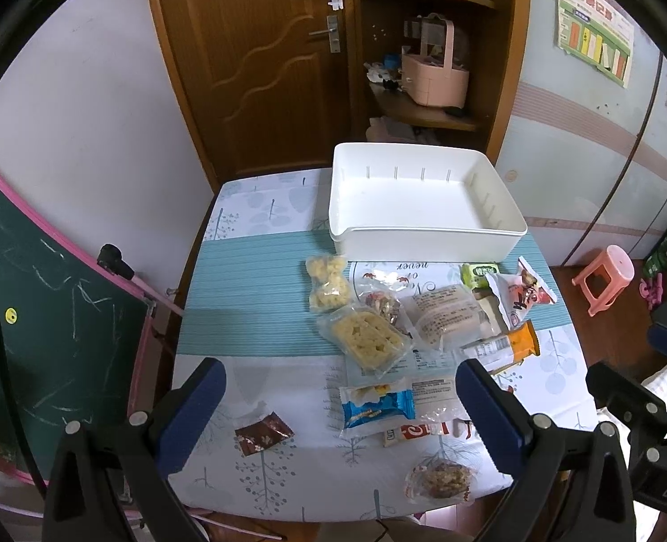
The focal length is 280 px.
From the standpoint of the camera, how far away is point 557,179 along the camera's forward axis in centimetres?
72.8

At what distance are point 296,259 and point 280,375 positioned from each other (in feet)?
0.64

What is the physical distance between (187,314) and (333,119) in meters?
1.20

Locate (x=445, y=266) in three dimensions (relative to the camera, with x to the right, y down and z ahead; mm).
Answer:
(183, -8, 424)

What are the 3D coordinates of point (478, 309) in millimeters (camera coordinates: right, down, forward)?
(186, 48, 316)

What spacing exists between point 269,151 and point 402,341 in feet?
4.48

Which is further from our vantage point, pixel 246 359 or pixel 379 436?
pixel 246 359

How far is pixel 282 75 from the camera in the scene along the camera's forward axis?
1.02 meters

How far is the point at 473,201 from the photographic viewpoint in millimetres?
516

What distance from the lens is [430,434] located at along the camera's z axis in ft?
0.92

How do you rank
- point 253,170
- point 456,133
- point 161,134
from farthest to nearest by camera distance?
point 253,170
point 161,134
point 456,133

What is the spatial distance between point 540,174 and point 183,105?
5.285 feet

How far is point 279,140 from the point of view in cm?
132.3

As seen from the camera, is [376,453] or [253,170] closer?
[376,453]

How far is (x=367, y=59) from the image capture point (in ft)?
3.12

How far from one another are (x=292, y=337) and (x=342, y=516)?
0.25m

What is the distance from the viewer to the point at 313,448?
283 mm

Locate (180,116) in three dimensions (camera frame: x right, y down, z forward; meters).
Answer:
(-0.781, -0.797, 1.081)

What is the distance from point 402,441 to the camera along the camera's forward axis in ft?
0.92

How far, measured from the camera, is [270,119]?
47.83 inches

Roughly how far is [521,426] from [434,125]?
826mm

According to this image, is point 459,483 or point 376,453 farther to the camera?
point 376,453

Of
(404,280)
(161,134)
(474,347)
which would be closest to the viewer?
(474,347)
